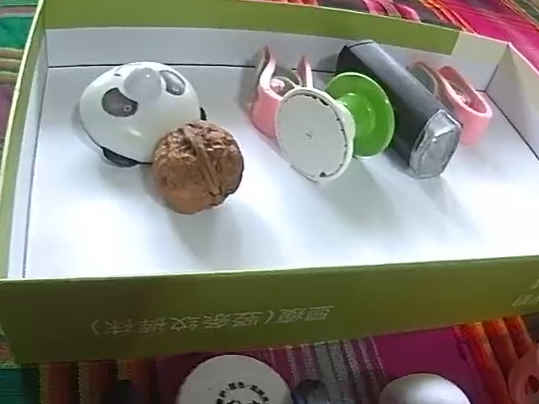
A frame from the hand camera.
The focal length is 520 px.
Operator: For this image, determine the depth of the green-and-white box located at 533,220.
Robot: About 19.5 cm
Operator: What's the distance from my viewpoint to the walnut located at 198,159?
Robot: About 15.4 cm
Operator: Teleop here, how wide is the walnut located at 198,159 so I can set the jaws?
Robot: About 2.8 cm
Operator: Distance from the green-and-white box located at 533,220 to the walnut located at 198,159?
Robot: About 14.9 cm
